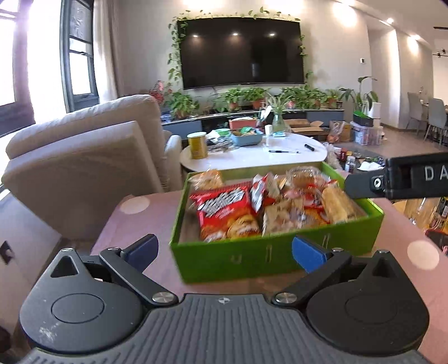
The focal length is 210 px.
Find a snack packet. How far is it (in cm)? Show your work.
Pixel: (226, 214)
Opposite edges: (198, 218), (252, 208)
Apparent size = √((252 - 198)² + (218 - 208)²) = 55 px
Actual size ≈ 6.8 cm
Distance = focal length · actual size / apparent size = 210 · 6.8 / 55 = 26.0 cm
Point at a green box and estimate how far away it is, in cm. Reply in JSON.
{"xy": [255, 256], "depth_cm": 21.9}
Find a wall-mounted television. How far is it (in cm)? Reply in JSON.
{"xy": [221, 51], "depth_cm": 204.8}
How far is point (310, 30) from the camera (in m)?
2.024
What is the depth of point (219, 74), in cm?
218.3
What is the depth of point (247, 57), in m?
2.125
